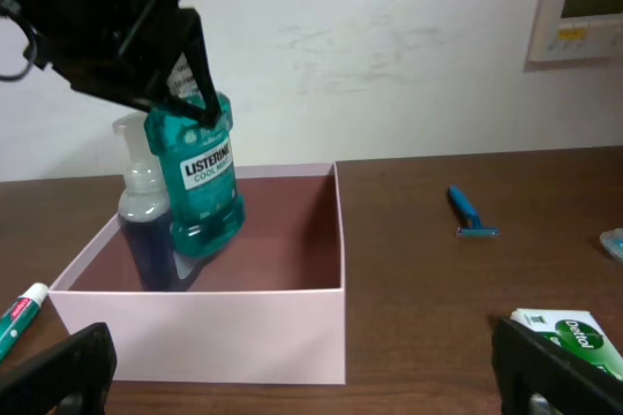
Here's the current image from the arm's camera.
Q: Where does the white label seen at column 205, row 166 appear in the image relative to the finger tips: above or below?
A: The white label seen at column 205, row 166 appears above the finger tips in the image.
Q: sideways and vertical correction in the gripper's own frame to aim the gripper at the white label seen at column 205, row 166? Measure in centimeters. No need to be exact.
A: Move 7cm to the left and 2cm down.
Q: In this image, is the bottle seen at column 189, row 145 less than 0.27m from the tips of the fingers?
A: Yes
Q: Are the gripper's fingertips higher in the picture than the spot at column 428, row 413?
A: Yes.
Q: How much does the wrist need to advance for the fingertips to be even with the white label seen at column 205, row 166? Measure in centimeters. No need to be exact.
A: Around 21cm forward.
